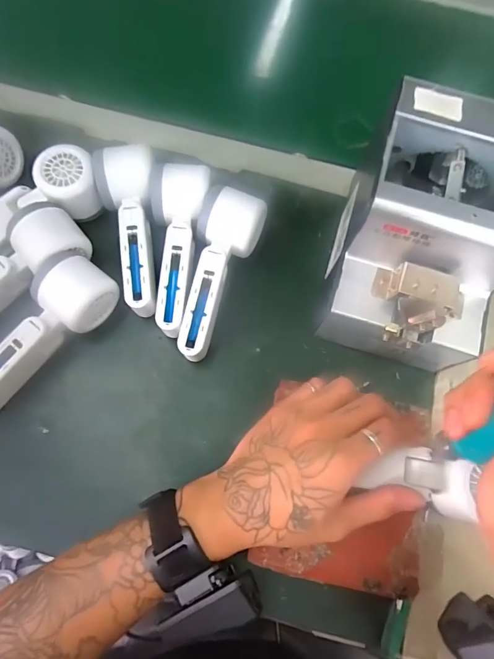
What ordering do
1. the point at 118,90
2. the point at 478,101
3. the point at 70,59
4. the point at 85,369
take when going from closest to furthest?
the point at 478,101
the point at 85,369
the point at 70,59
the point at 118,90

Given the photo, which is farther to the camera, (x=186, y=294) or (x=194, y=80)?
(x=194, y=80)

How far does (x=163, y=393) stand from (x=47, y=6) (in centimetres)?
116.1

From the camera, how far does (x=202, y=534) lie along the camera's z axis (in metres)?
0.278

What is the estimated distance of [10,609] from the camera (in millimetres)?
272

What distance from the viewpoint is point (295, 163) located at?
0.468m

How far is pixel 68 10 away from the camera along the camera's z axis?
42.16 inches

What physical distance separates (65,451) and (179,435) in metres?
0.108

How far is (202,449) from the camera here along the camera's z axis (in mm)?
378

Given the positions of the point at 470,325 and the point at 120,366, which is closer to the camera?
the point at 470,325

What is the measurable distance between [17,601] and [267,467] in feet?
0.616

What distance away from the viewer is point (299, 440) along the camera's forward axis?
0.289m

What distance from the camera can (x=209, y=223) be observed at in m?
0.382

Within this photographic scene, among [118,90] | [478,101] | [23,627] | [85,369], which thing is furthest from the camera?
[118,90]

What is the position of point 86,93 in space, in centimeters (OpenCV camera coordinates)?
(-45.5, -66.9, 116.7)

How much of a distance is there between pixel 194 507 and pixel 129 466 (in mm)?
115

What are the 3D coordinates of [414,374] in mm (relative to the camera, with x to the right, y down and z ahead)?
(158, 42, 390)

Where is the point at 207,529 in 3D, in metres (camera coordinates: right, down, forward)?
(-0.027, 0.135, 0.279)

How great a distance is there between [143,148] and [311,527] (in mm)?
353

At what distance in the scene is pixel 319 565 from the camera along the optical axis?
0.312 m

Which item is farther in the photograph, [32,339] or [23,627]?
[32,339]

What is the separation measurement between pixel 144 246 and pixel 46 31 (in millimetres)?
1049

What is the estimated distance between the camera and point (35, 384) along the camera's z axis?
1.238 ft
